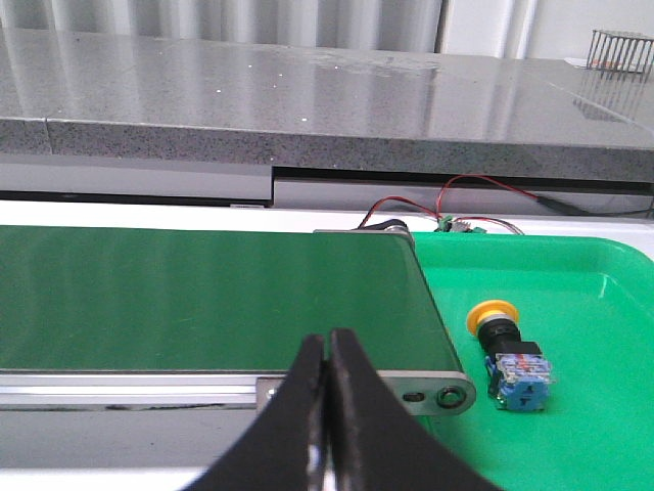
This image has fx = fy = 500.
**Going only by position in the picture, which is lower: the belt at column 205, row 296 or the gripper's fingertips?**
the gripper's fingertips

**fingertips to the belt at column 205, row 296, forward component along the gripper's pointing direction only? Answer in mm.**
183 millimeters

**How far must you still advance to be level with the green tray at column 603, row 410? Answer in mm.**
177 millimeters

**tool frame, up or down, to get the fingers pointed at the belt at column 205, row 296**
down

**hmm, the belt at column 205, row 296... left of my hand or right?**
left

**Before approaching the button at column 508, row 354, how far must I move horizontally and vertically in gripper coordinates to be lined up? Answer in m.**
0.118 meters right, 0.122 meters down

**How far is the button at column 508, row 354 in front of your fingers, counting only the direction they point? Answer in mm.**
190 millimeters

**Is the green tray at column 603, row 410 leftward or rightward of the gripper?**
right

